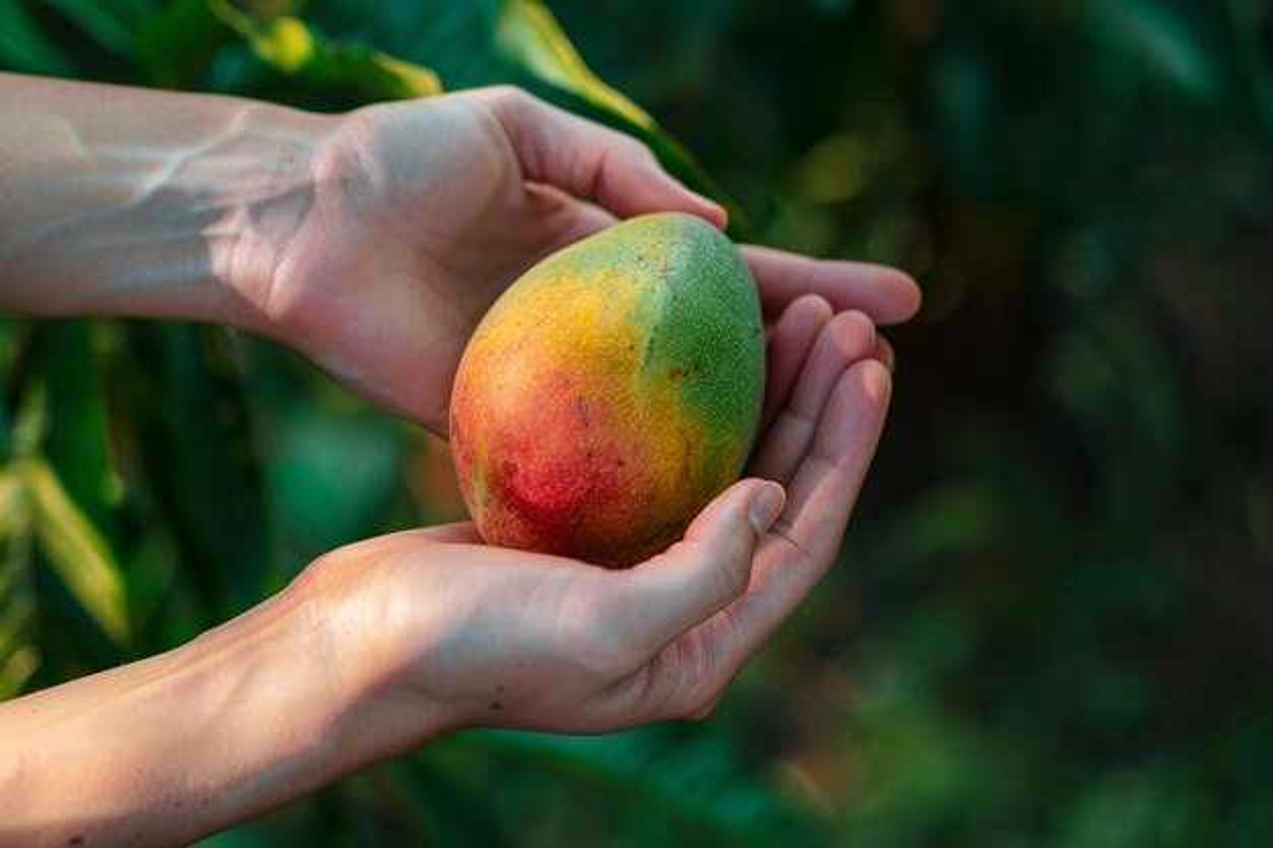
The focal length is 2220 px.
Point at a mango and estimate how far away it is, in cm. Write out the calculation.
Location: (613, 393)
Opposite edges: (507, 543), (718, 230)
Span in pixels = sqrt((718 - 507)^2 + (543 - 230)^2) = 377 px
Physical span ≈ 10.0 cm
Depth = focal length * physical span / span in pixels = 2220 * 10.0 / 377 = 58.9 cm
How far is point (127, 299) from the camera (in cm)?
65.7
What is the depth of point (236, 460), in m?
0.70
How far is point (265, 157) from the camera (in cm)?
66.7
